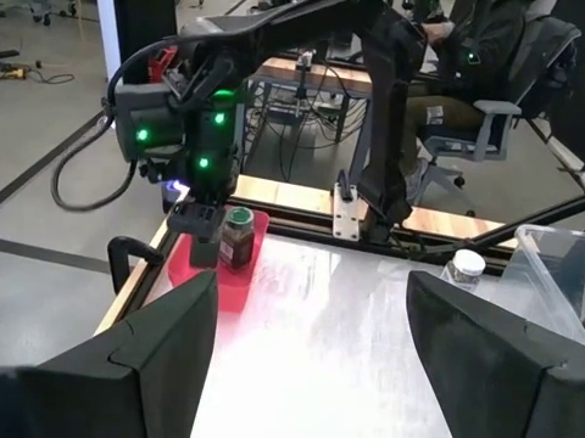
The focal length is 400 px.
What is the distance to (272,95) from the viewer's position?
8.899 ft

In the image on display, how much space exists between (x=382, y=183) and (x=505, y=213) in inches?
88.20

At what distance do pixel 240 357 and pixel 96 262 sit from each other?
145.7 cm

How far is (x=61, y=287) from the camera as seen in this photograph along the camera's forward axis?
5.317 feet

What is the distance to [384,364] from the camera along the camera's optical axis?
0.577 metres

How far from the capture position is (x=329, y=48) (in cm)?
184.1

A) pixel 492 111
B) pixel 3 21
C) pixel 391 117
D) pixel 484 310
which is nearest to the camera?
pixel 484 310

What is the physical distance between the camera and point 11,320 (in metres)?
1.464

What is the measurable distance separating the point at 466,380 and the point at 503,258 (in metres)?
0.814

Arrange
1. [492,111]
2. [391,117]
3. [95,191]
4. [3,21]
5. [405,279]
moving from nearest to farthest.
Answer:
[391,117] < [405,279] < [492,111] < [95,191] < [3,21]

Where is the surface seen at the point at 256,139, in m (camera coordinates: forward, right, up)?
(2.415, -0.220, 0.487)

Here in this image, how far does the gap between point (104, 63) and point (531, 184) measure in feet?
12.475

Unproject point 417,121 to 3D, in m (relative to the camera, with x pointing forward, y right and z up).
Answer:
(2.067, 0.647, 0.508)

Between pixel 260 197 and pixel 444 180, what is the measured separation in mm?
1980

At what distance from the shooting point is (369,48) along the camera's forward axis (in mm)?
527

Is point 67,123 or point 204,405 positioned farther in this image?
point 67,123

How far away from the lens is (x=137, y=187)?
2.237 meters

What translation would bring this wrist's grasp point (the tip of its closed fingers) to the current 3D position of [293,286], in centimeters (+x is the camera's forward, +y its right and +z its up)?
(56.1, -0.6, -9.5)

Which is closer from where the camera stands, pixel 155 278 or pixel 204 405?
pixel 204 405

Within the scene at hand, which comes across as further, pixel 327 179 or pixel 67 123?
pixel 67 123

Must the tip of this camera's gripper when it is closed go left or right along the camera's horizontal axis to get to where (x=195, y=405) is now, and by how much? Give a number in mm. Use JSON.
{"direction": "left", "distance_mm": 28}

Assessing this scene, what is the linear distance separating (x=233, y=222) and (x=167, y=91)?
9.84 inches

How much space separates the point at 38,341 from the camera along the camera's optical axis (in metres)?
1.416

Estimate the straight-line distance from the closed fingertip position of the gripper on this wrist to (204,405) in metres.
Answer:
0.454

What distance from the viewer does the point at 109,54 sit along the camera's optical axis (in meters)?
2.640

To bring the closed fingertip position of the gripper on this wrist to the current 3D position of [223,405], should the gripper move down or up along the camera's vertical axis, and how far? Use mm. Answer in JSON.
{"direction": "down", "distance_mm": 217}

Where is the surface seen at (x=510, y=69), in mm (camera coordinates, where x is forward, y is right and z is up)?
(2063, 1124, 771)
